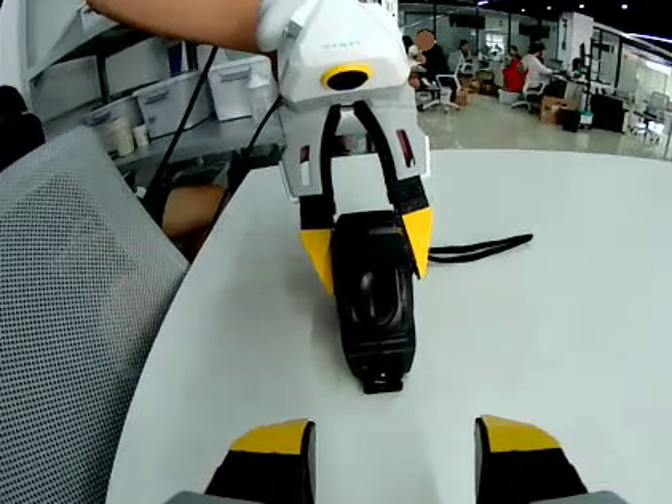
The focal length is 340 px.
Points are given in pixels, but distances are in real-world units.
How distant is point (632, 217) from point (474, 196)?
0.751 ft

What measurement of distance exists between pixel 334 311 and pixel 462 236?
154 millimetres

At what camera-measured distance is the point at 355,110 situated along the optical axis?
0.221 metres

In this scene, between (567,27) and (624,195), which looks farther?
(567,27)

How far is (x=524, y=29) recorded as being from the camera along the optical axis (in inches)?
165.95

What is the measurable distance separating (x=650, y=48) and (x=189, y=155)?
22.263ft

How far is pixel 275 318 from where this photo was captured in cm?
26.0

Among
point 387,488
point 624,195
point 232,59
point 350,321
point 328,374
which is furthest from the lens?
point 232,59

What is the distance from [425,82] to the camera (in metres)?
3.612

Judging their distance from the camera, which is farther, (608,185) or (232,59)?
(232,59)

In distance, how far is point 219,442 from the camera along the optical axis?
174 millimetres

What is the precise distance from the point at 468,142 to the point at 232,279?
3.055 m

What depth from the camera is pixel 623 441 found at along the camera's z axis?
0.396ft

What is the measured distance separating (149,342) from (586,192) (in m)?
0.571

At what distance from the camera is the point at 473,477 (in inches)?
5.34

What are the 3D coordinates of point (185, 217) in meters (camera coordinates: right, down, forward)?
(-0.444, -0.100, 0.922)

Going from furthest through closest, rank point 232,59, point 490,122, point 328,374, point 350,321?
point 490,122, point 232,59, point 328,374, point 350,321

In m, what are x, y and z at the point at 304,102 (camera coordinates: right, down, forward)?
(-0.023, -0.093, 0.198)

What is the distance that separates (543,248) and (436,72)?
4.081 m

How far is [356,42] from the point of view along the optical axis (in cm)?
15.0

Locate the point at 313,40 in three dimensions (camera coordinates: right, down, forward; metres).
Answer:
(-0.016, -0.108, 0.150)

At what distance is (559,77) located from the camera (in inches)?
132.63

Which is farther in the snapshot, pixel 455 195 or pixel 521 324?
pixel 455 195
